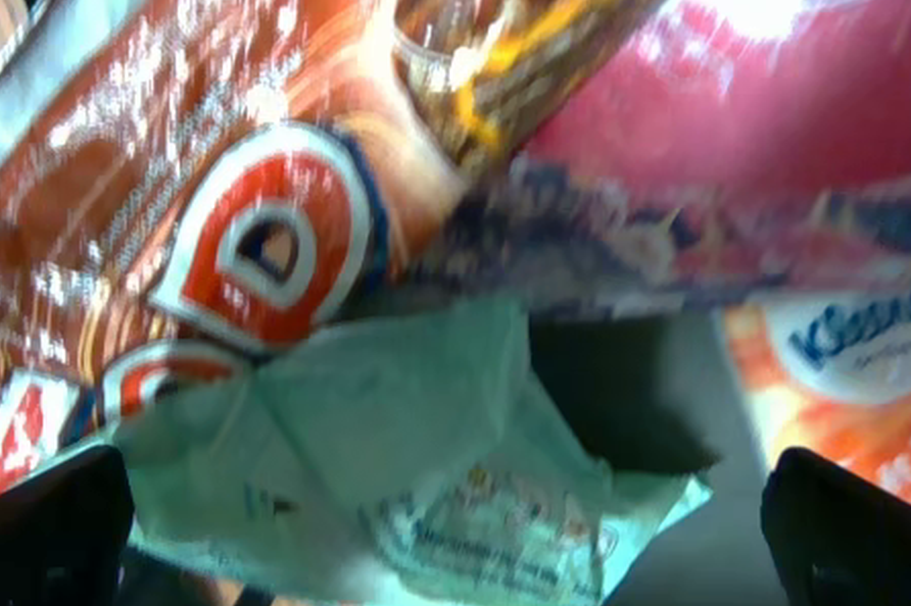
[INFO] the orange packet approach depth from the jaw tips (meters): 0.02
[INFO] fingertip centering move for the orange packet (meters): 0.08 right, 0.00 up
